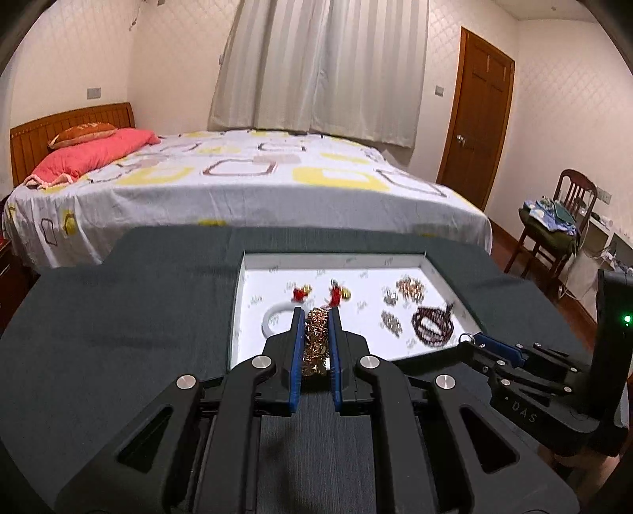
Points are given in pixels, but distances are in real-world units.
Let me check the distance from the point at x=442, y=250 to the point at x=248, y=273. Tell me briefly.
About 46.2 cm.
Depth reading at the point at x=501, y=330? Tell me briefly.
It's roughly 31.4 cm from the lens.
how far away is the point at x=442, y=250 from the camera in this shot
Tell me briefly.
That's 55.5 cm.
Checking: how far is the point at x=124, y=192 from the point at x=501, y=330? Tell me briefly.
It's about 91.8 cm.
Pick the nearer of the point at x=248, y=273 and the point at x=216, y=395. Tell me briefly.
I'd say the point at x=216, y=395.
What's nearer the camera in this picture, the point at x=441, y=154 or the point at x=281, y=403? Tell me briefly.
The point at x=281, y=403 sits closer.
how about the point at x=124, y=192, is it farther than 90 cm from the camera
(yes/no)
no
